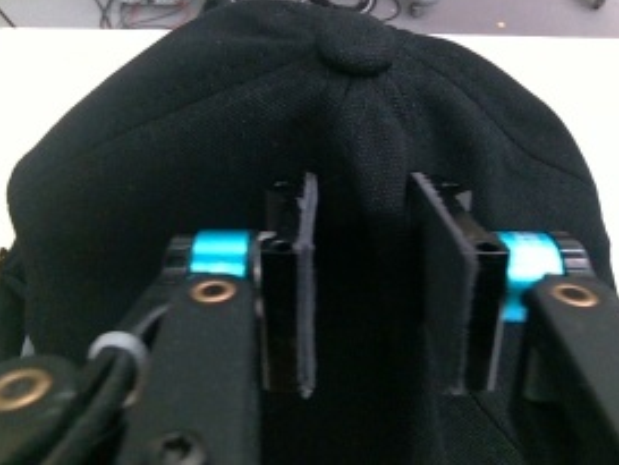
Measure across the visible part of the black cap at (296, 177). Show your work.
Real size ≈ 15.7 cm
Opposite edges: (9, 203), (578, 152)
Size in the image = √((578 − 9)² + (203 − 152)²) = 571 px
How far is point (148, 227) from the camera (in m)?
0.120
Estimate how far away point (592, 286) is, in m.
0.071
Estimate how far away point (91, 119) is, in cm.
12.5
